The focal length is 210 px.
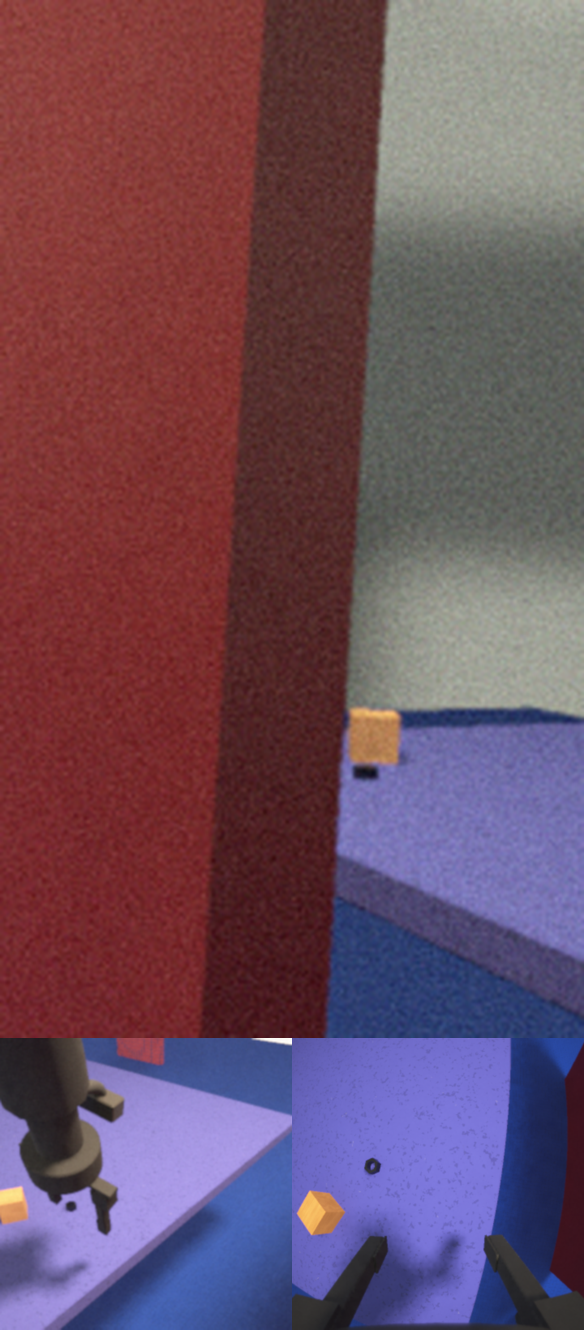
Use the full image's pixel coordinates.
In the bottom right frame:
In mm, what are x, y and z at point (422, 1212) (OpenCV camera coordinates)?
(-18, 35, 248)

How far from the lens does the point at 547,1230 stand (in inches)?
30.75

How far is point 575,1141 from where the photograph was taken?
70.9cm

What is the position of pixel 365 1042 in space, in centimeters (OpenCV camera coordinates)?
(-13.8, -27.2, 31.2)

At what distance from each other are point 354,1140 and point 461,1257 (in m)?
0.221

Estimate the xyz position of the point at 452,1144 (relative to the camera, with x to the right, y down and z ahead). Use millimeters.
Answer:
(18, -49, 251)

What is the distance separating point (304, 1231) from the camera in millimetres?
286

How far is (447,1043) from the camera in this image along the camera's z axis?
0.894 feet

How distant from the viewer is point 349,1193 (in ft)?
0.898

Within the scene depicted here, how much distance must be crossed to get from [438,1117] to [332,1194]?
0.191m

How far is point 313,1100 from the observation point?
0.319 metres

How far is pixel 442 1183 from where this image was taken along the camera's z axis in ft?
0.812

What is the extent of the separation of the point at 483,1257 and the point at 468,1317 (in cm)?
8.4

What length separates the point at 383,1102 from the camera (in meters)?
0.281

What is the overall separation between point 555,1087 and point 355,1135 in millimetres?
999

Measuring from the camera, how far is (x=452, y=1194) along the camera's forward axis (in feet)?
0.799
